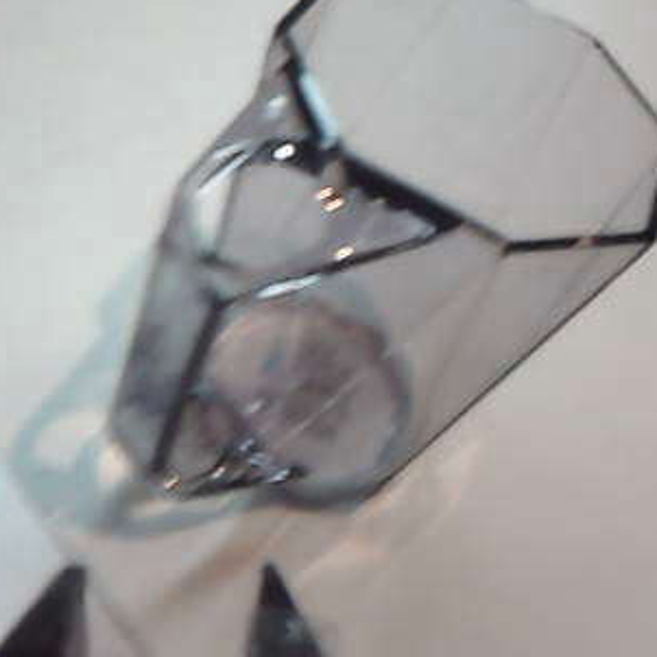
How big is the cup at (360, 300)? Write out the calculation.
True span ≈ 12.4 cm
Endpoints: (240, 491), (543, 11)
Span in pixels = √((543 - 240)² + (491 - 11)²) = 568 px
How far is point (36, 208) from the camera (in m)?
0.268
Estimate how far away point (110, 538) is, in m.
0.212
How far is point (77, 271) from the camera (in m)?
0.258
